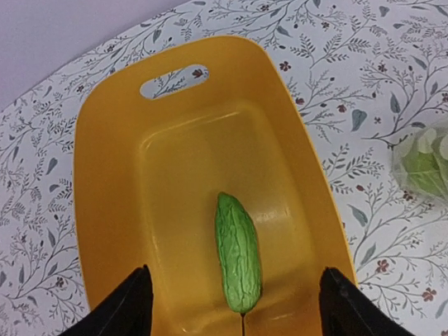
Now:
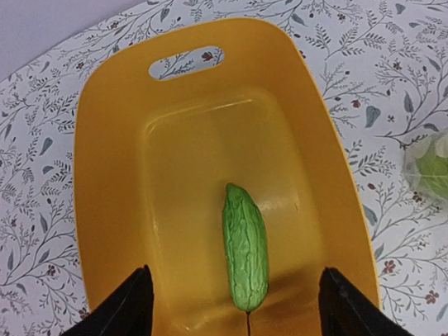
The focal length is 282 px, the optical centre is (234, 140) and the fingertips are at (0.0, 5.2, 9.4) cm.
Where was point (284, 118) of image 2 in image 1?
[271, 128]
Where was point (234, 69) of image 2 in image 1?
[221, 84]
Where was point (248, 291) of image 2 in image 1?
[240, 293]
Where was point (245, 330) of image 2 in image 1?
[240, 332]
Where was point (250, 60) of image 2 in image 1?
[234, 75]
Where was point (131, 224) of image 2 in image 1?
[130, 234]
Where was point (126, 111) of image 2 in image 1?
[122, 130]
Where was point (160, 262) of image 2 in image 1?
[159, 269]
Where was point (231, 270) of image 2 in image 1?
[224, 274]
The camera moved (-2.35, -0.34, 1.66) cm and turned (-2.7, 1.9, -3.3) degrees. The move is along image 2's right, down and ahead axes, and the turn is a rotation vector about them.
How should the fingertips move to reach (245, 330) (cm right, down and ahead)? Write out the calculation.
In image 1: (240, 332)
Lens distortion: too large to triangulate
Estimated depth: about 24.2 cm
Right of the camera: about 1.0 cm
Down from the camera: about 19.4 cm
Offset = (right, down, depth) - fingertips = (1.0, 19.4, 24.2) - (0.0, 5.2, 9.4) = (1.0, 14.2, 14.8) cm
Is that point where the fingertips would close? no
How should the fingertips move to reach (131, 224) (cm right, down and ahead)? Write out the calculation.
In image 1: (130, 234)
Lens distortion: too large to triangulate
Estimated depth: about 27.4 cm
Right of the camera: about -10.8 cm
Down from the camera: about 8.9 cm
Offset = (right, down, depth) - fingertips = (-10.8, 8.9, 27.4) - (0.0, 5.2, 9.4) = (-10.8, 3.7, 18.0) cm
Is that point where the fingertips would close? no
